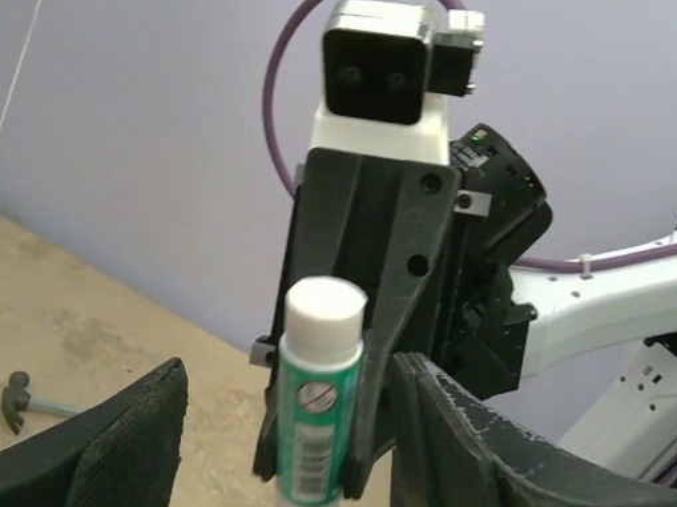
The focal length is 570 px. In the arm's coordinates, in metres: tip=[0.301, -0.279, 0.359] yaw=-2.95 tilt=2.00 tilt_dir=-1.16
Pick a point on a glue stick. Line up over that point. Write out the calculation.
Glue stick: at (325, 301)
Spot straight below the gripper: (297, 363)
Gap right in the picture: about -0.003 m
Gap up in the picture: about -0.007 m, ignoring height (the point only appears above the landing spot because of the viewpoint)
Picture right, in the arm's axes = (cos(yaw), sin(yaw)) = (cos(-2.95), sin(-2.95)) = (-0.982, -0.190)
Picture up, in the arm's axes = (-sin(yaw), cos(yaw)) = (0.190, -0.982)
Move = gap right * picture right + gap up * picture up = -0.003 * (-0.982, -0.190) + (-0.007) * (0.190, -0.982) = (0.002, 0.007) m
Goal = tip + move = (0.301, -0.279) + (0.002, 0.007) = (0.303, -0.272) m
Distance to move = sqrt(0.002^2 + 0.007^2) = 0.007 m
Lined up to begin with (within 0.02 m)? 0.007 < 0.02, so yes
